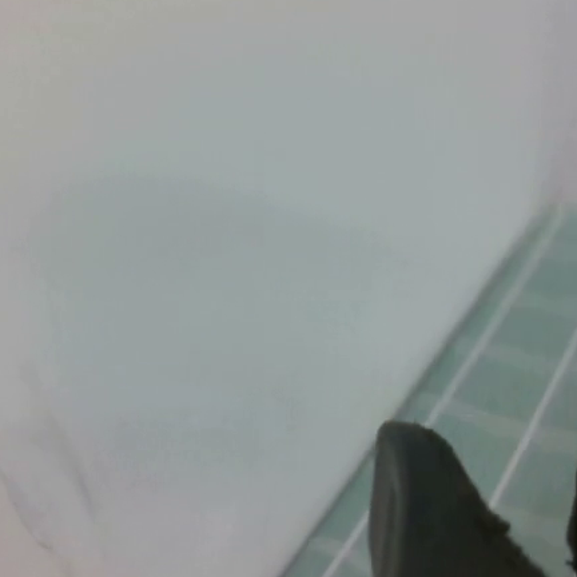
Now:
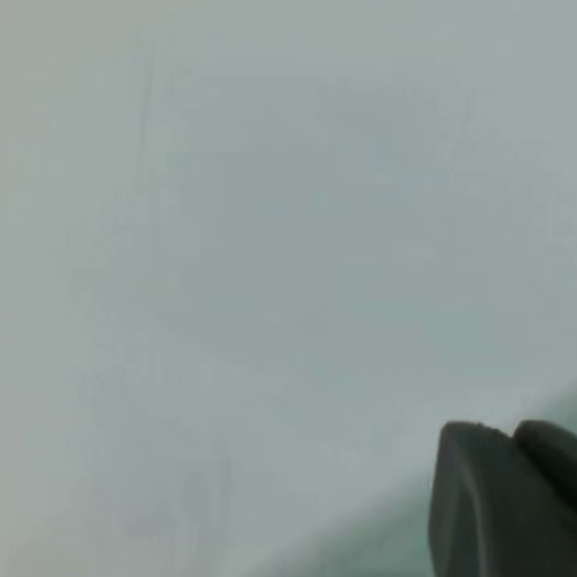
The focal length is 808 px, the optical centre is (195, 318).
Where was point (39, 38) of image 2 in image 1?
out of view
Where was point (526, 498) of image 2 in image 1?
on the gripper
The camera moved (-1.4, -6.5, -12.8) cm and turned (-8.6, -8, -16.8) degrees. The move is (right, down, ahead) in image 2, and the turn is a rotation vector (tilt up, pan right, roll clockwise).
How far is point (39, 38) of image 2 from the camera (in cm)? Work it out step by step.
In image 1: out of view, so can't triangulate
Depth by eye ≈ 41.7 cm
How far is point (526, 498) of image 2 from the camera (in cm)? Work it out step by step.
In image 1: it moves with the camera, so can't triangulate
Depth by eye ≈ 8.6 cm
